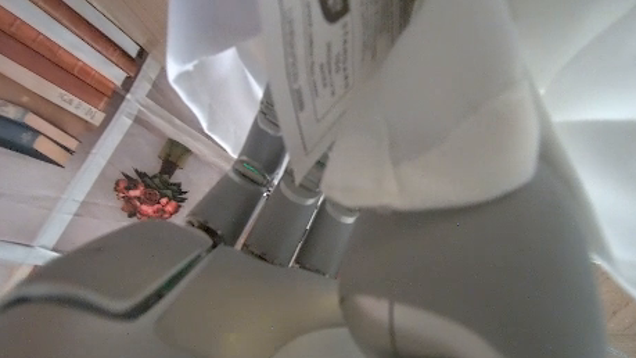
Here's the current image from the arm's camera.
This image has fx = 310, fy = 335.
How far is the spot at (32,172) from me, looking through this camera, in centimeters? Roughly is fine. About 36 cm.
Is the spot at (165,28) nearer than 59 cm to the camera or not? Yes.
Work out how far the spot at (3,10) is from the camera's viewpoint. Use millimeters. About 311 mm.
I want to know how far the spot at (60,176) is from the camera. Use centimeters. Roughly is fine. About 37 cm.
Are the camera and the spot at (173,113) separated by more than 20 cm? Yes.
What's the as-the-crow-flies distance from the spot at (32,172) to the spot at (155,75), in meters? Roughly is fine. About 0.16 m.
